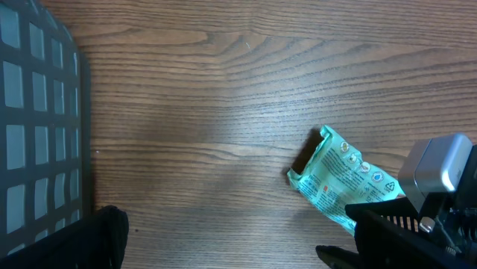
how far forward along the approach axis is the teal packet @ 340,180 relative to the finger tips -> 5.3 in
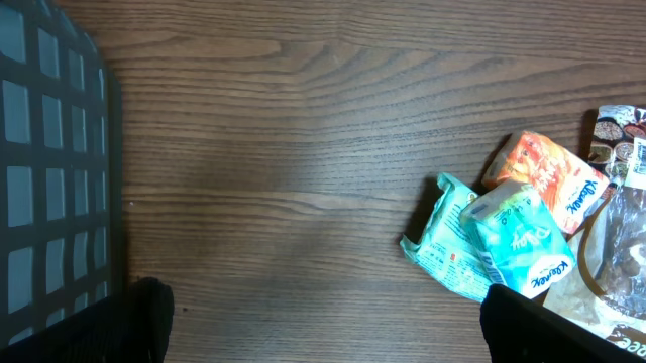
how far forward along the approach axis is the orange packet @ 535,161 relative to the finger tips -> 6.4 in
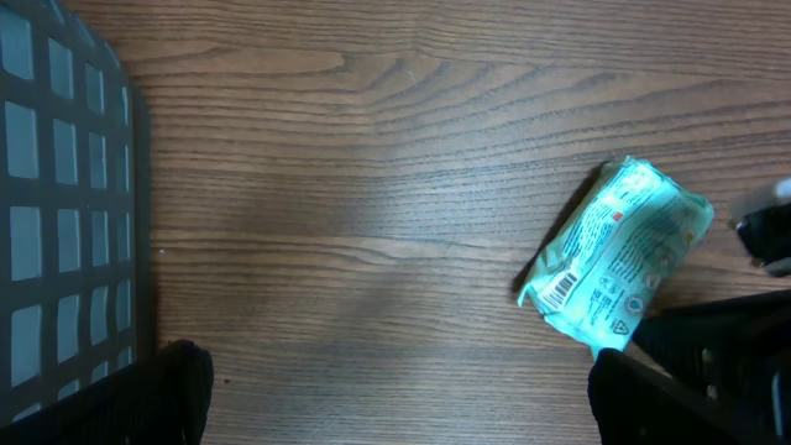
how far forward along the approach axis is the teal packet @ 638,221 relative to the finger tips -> 6.1 in
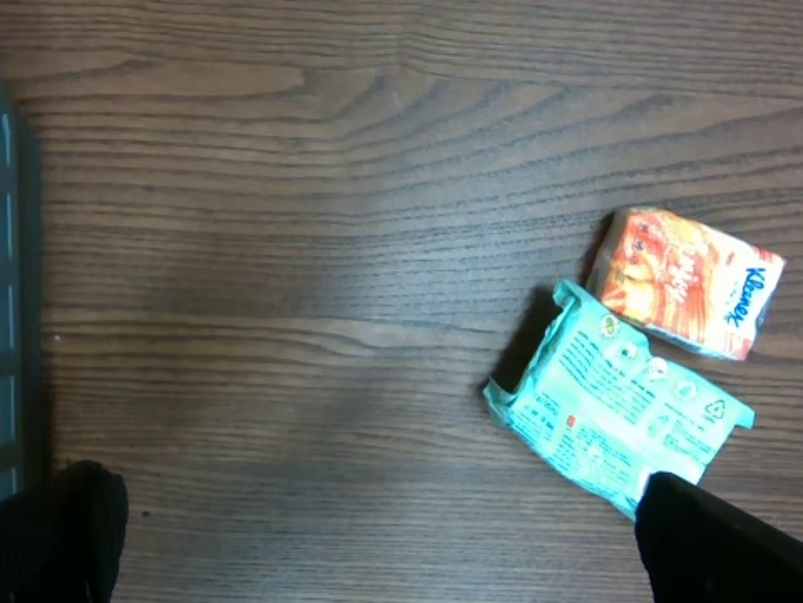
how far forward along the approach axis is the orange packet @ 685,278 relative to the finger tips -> 6.3 in
